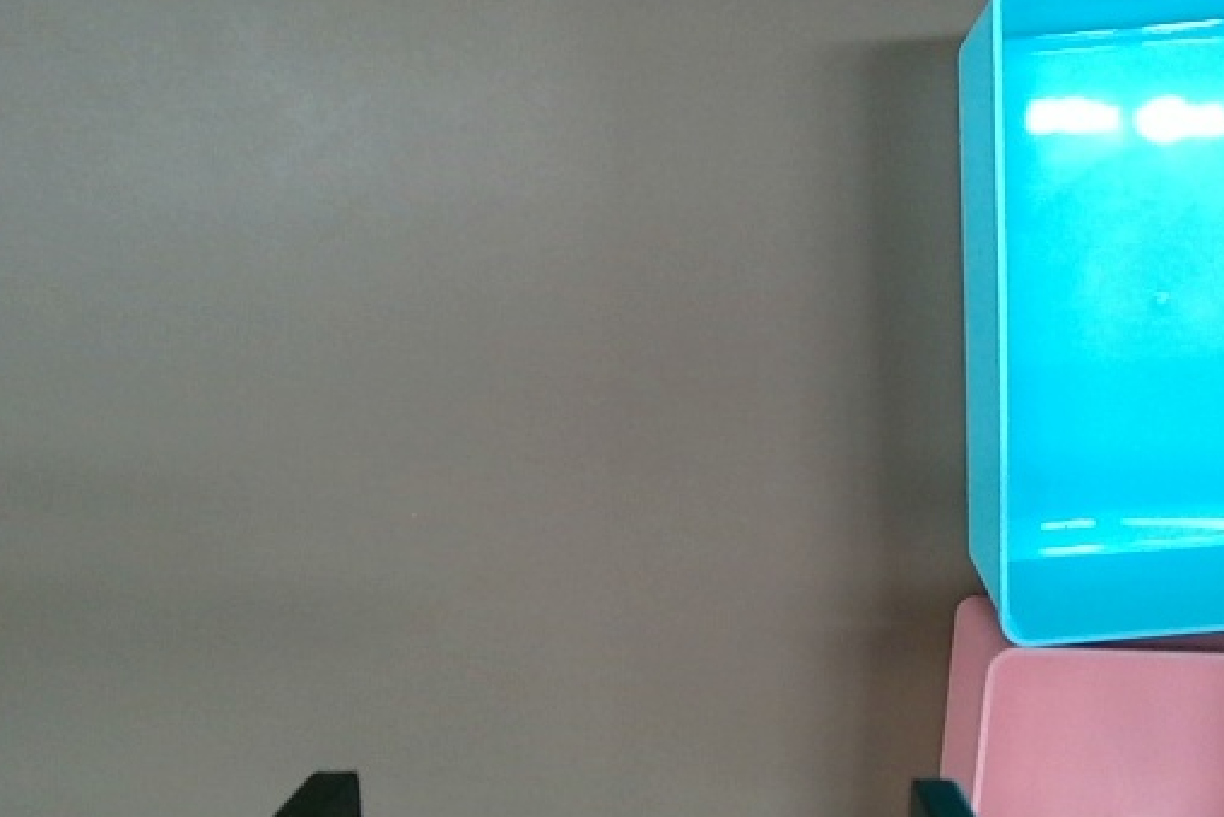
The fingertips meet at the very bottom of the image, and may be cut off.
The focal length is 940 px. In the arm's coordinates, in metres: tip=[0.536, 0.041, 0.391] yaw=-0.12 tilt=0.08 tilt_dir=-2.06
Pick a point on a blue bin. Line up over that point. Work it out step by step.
Blue bin: at (1184, 285)
Where the gripper would land: (695, 455)
Gap right in the picture ≈ 0.256 m
Gap up in the picture ≈ 0.086 m
Picture right, in the arm's axes = (cos(yaw), sin(yaw)) = (cos(-0.12), sin(-0.12)) = (0.993, -0.120)
Picture up, in the arm's axes = (-sin(yaw), cos(yaw)) = (0.120, 0.993)
Move = gap right * picture right + gap up * picture up = 0.256 * (0.993, -0.120) + 0.086 * (0.120, 0.993) = (0.265, 0.055) m
New position = tip + move = (0.536, 0.041) + (0.265, 0.055) = (0.801, 0.096) m
Length of the move = sqrt(0.265^2 + 0.055^2) = 0.271 m
Lined up before the move (within 0.02 m)? 0.271 >= 0.02, so no
